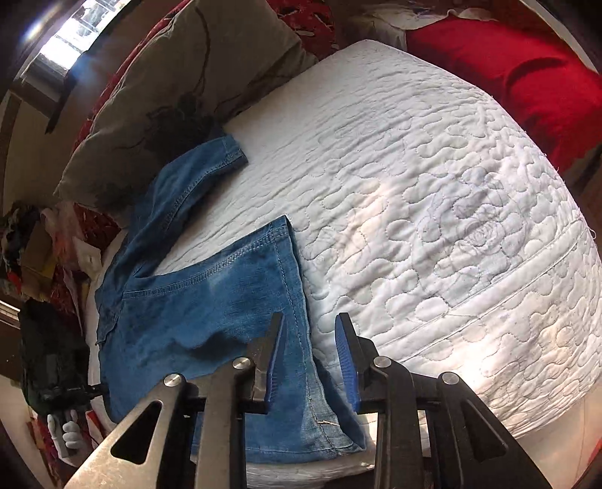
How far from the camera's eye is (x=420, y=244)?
0.151 metres

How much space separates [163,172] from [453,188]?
382mm

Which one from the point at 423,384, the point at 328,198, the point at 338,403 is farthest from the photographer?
the point at 328,198

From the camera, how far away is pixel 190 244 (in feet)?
0.914

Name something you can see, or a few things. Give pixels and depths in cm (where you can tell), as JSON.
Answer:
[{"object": "red cushion", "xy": [527, 83]}, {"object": "grey-brown flowered pillow", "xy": [181, 87], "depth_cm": 27.6}]

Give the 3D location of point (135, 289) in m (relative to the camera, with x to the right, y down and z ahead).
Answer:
(-0.247, 0.045, 0.265)

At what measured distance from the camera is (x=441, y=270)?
14.0 cm

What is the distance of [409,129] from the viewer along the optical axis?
0.180 m

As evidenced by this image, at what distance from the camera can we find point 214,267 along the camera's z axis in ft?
0.753

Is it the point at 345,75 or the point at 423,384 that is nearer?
the point at 423,384

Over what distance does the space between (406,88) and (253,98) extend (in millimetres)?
287

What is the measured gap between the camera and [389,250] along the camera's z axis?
0.161 m

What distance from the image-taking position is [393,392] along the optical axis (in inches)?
2.39

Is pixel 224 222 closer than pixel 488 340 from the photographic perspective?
No

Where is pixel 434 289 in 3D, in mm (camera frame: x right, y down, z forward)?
(86, 21, 139)

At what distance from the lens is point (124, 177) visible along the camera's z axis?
0.379 metres

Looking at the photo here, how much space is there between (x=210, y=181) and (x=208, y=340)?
0.194 m

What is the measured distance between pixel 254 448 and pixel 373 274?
17.4cm
